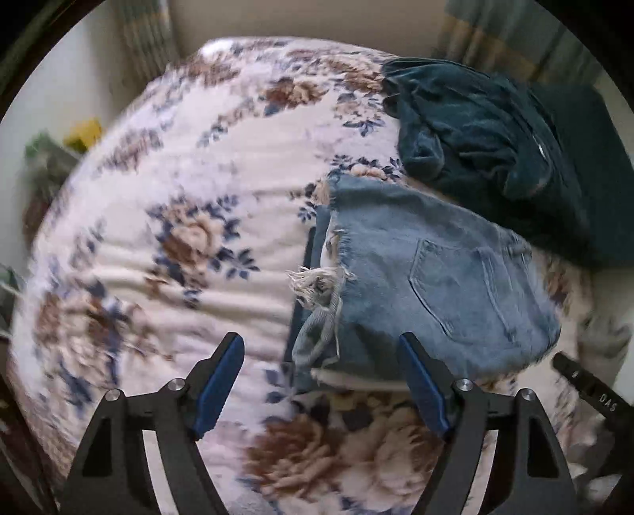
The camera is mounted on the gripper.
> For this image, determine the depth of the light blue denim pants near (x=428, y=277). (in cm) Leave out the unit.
22.8
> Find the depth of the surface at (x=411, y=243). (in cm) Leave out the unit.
24.8
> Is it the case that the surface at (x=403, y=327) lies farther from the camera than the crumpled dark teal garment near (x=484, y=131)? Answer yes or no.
No
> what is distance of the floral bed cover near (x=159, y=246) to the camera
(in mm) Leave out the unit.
366
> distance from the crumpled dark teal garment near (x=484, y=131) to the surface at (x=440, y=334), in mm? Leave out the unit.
524
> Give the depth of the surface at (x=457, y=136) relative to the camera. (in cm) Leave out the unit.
44.1
